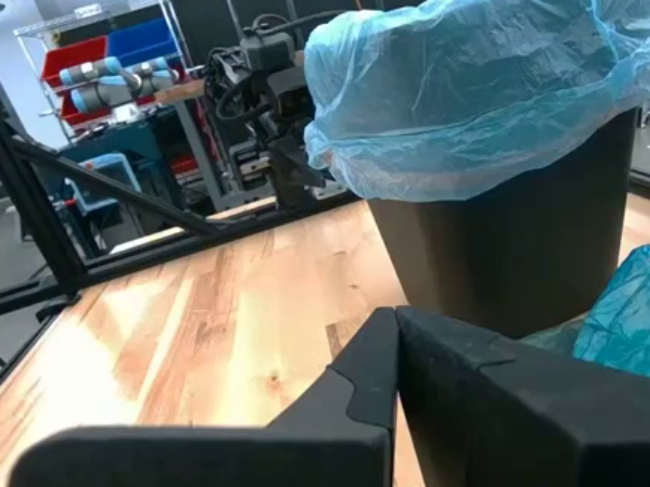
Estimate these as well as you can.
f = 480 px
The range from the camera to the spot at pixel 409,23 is 0.243 meters.
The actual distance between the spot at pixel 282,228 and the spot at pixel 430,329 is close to 0.665 meters.
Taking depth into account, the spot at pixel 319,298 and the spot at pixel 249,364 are 0.107 meters apart.
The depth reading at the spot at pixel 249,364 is 0.435 meters.
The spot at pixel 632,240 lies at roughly 0.427 meters from the camera.
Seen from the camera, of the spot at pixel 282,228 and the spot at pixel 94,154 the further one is the spot at pixel 94,154.
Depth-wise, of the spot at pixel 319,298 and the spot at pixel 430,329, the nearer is the spot at pixel 430,329.
